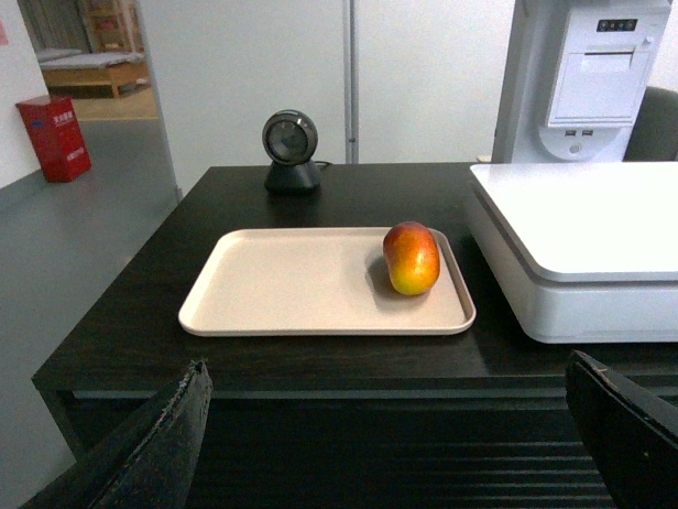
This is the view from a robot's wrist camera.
**Question:** Which is the closer of the two, the surface at <299, 368> or the mango seen at <413, 259>?
**Answer:** surface at <299, 368>

**Question:** Could you tell me how far apart the mango seen at <413, 259> and the surface at <299, 368> really are? (Unit: cm) Number only.
**Answer:** 16.3

**Question:** What distance is the surface at <268, 267> from the camera at? (Unit: cm) Number only.
**Answer:** 55.0

**Question:** Checking: how far is the surface at <261, 292> from my camera right now? (Unit: cm) Number only.
**Answer:** 50.1

**Question:** What's the straight distance from the surface at <477, 348> over to the surface at <401, 275>? (Unit: cm) Number only.
**Answer:** 10.5

